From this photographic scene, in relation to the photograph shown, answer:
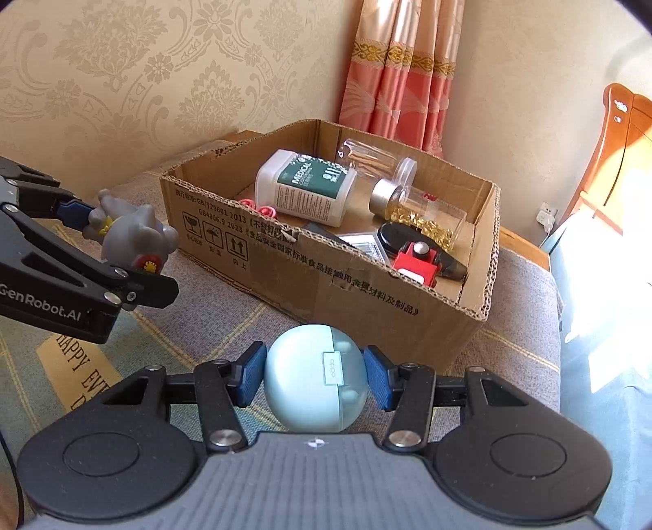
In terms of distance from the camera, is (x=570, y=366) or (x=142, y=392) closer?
(x=142, y=392)

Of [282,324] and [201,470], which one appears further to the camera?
[282,324]

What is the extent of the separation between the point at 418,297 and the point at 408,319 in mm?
17

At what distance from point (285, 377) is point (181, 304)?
0.140 meters

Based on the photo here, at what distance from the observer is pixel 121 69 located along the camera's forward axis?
0.817ft

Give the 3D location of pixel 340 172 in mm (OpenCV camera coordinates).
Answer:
(22, -100, 269)

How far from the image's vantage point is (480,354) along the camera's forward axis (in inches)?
8.60

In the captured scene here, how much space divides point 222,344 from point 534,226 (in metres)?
1.482

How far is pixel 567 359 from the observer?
0.569 metres

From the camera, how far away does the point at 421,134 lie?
89.5 centimetres

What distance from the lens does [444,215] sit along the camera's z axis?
257 millimetres

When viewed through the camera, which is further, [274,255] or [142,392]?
[274,255]

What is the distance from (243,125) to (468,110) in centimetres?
102.0

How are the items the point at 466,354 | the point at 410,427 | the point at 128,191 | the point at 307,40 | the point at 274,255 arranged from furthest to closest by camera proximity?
the point at 307,40 → the point at 128,191 → the point at 466,354 → the point at 274,255 → the point at 410,427

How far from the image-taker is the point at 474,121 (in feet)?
3.403

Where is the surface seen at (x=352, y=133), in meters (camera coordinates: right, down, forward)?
(0.045, -0.188, 0.357)

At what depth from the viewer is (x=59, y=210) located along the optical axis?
0.134m

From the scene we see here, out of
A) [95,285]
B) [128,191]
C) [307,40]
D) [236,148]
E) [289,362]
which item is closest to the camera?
[95,285]

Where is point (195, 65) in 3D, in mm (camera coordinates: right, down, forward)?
(-182, -324, 346)

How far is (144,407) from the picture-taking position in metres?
0.063

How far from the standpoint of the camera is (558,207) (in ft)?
3.392

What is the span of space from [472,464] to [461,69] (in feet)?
4.516

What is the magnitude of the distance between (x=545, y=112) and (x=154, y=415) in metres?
1.444
